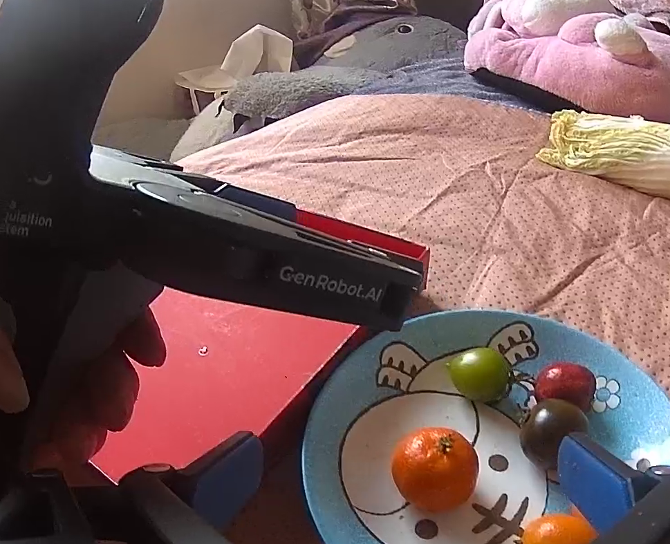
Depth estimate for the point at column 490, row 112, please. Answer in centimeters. About 61 cm from the camera.
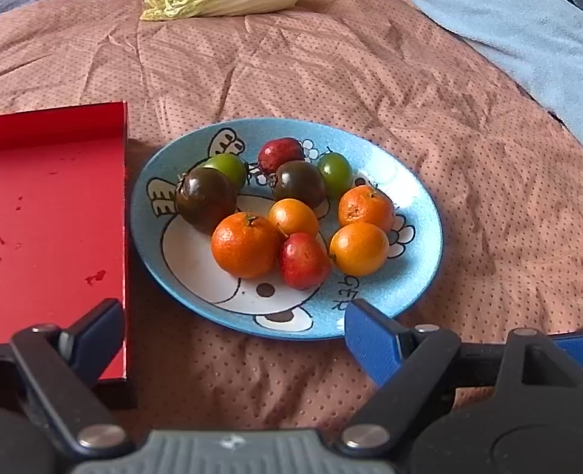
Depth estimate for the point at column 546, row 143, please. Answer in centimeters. About 40 cm from the camera.
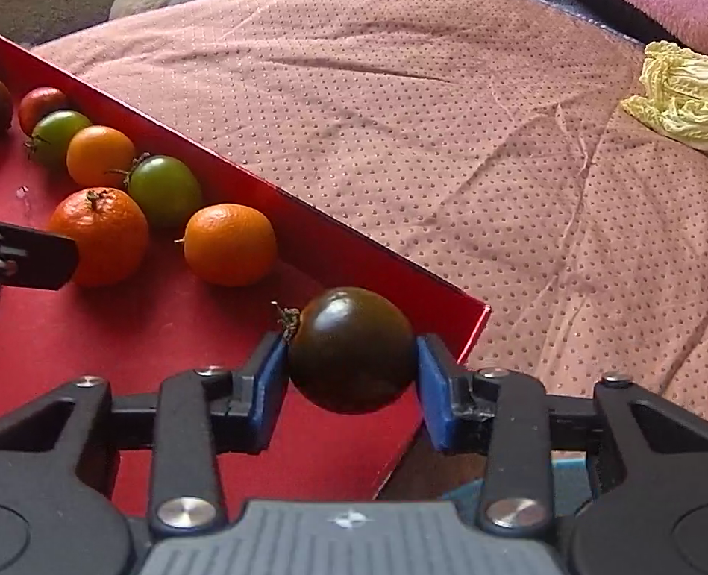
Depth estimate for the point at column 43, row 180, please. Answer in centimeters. About 24 cm from the camera.
